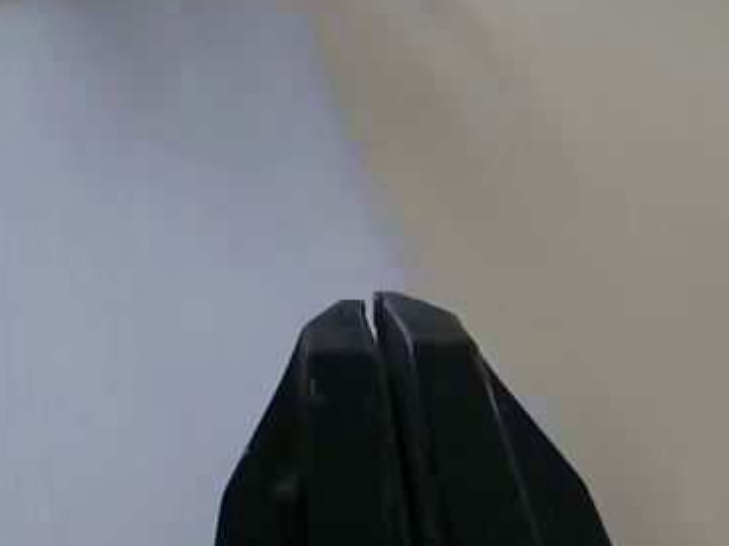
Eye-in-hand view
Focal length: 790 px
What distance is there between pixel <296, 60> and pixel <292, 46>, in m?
About 0.006 m

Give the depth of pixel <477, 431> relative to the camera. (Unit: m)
About 0.068 m

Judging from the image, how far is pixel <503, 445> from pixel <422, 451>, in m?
About 0.007 m

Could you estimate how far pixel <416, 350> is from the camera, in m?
About 0.076 m

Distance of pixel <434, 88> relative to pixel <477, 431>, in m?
About 0.152 m

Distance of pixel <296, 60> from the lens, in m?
About 0.209 m

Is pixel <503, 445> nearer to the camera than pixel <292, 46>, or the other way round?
Pixel <503, 445>

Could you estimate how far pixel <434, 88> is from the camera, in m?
About 0.207 m

